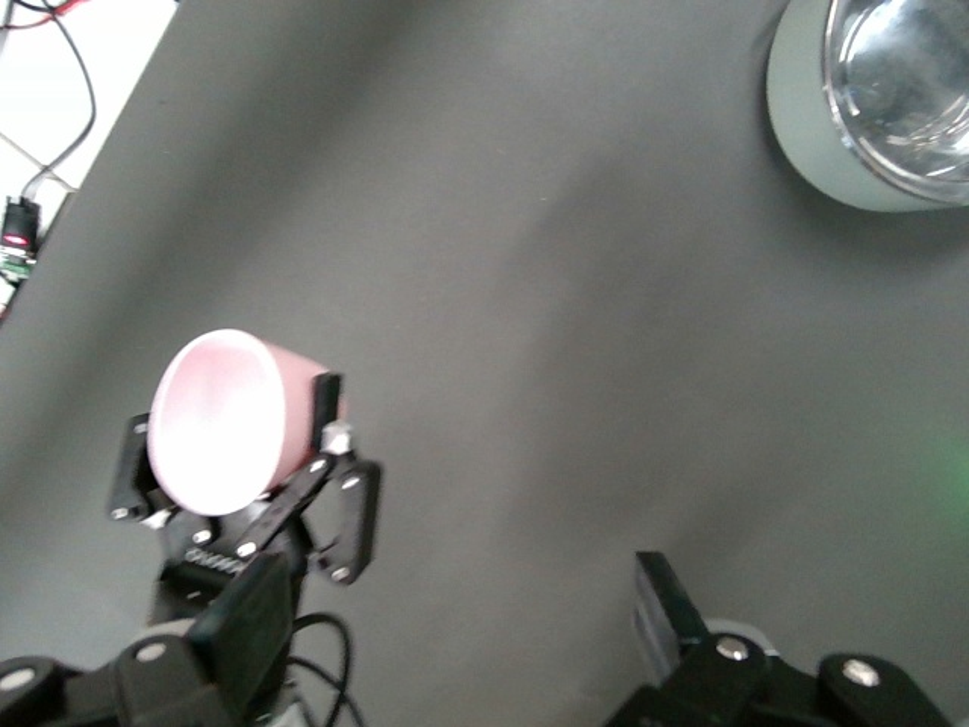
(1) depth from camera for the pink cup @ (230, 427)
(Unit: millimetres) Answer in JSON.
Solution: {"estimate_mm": 319}
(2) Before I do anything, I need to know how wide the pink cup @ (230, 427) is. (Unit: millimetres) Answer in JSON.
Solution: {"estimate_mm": 85}
